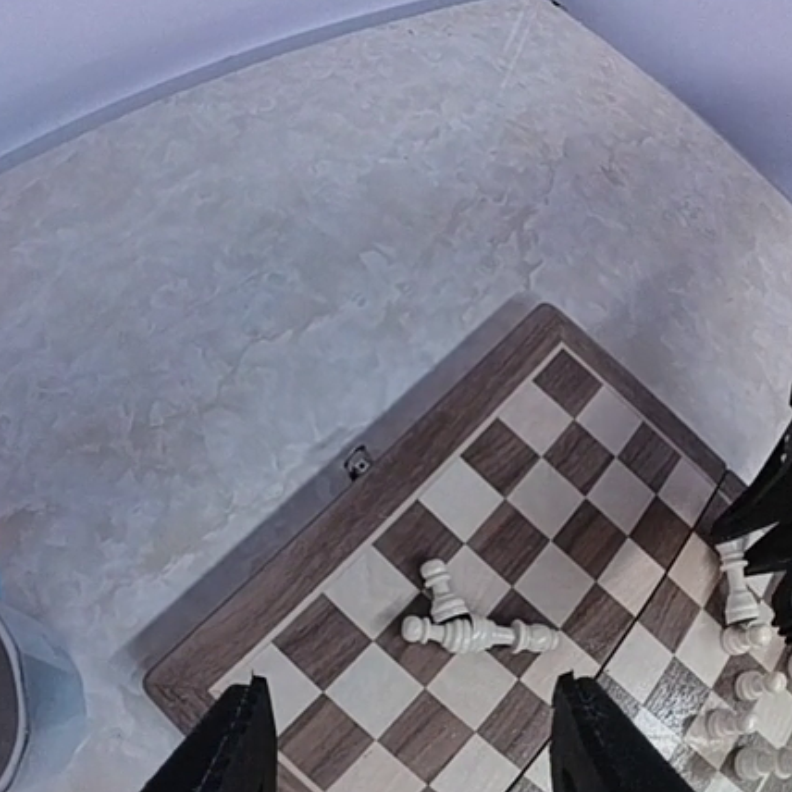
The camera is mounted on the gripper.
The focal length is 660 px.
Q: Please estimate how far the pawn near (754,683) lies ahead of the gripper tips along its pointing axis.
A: 11.9 cm
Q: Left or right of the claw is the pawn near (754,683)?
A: right
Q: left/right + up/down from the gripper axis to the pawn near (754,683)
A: right: 17.7 cm and down: 16.9 cm
